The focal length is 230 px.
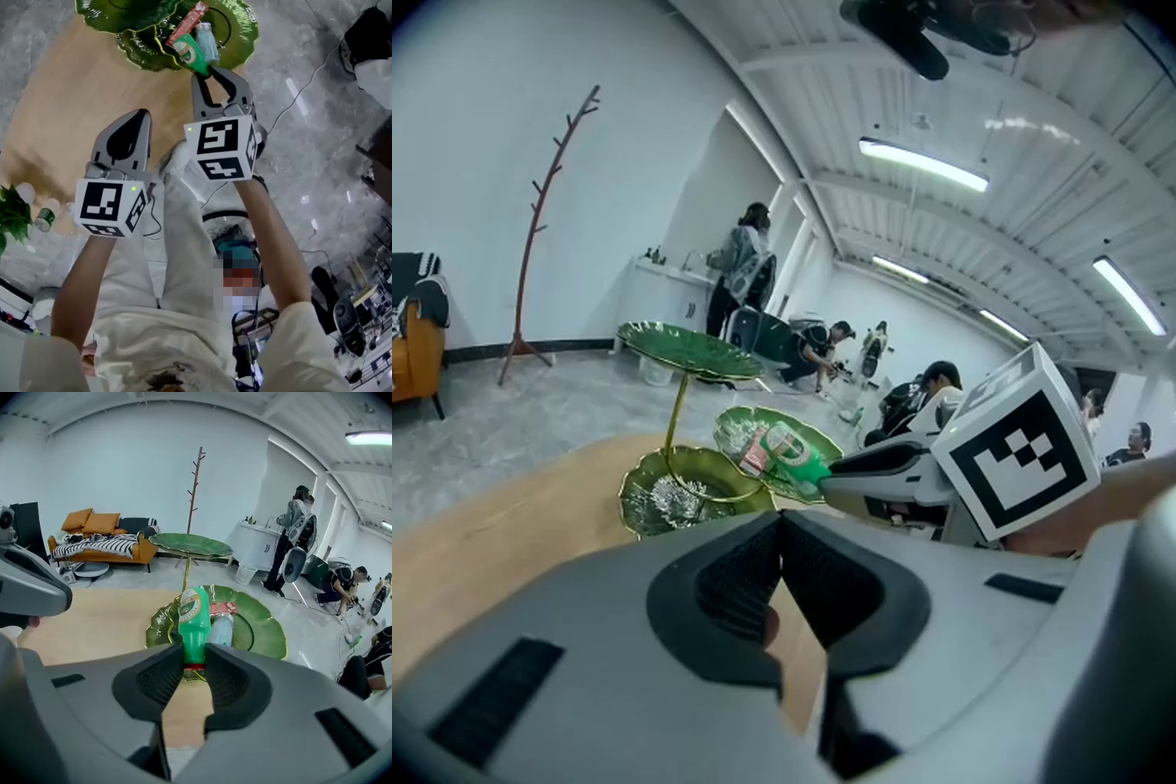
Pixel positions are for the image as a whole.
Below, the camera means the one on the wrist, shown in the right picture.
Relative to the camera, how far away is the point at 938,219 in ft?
7.41

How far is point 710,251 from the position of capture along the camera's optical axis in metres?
2.21

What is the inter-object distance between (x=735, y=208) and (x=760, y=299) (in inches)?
55.52

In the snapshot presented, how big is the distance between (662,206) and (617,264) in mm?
624

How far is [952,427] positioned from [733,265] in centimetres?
182.2

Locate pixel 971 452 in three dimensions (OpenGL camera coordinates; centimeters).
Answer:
(8.7, -2.8, -8.9)

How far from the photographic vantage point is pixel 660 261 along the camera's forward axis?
1698 mm

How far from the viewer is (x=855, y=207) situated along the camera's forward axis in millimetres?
3257

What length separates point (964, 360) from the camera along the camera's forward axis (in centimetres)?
405.6

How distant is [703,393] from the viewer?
1.78 metres

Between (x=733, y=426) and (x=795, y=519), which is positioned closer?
(x=795, y=519)

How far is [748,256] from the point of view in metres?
1.56

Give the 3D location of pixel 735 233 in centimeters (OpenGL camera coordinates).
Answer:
(-36.0, 119.8, -153.3)

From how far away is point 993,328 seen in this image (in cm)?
380.0

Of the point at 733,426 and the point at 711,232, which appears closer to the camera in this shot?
the point at 733,426

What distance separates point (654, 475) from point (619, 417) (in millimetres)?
1033

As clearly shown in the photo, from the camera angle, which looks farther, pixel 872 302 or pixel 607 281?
pixel 872 302
